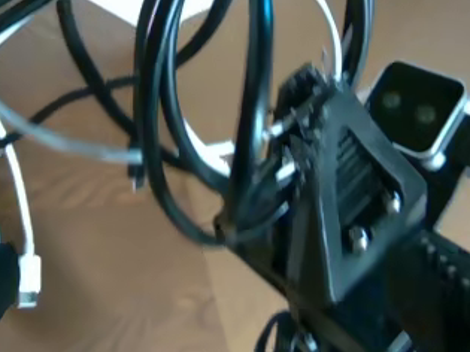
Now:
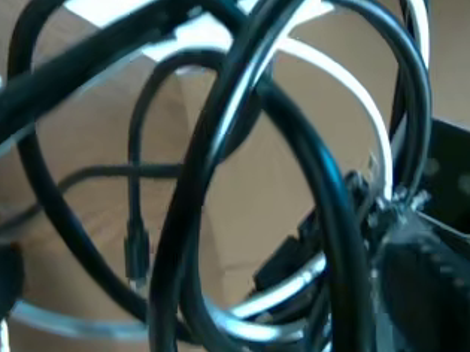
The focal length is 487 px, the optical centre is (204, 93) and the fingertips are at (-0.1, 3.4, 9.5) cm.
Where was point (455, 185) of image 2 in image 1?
[413, 115]
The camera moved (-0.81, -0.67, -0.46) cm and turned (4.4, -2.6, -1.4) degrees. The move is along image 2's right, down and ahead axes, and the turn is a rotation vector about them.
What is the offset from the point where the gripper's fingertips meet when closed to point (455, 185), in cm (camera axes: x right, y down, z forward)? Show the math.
Match in image 1: (413, 115)
Lens distortion: too large to triangulate
Depth by eye ~ 19.9 cm
Right of the camera = (x - centre x) * depth / focal length = (455 - 204) * 19.9 / 487 = 10.3 cm
Down from the camera = (y - centre y) * depth / focal length = (185 - 93) * 19.9 / 487 = 3.8 cm
Offset = (right, down, depth) - fingertips = (10.3, 3.8, 19.9) - (-0.1, 3.4, 9.5) = (10.4, 0.4, 10.4) cm
Would the fingertips close on that exact spot? no
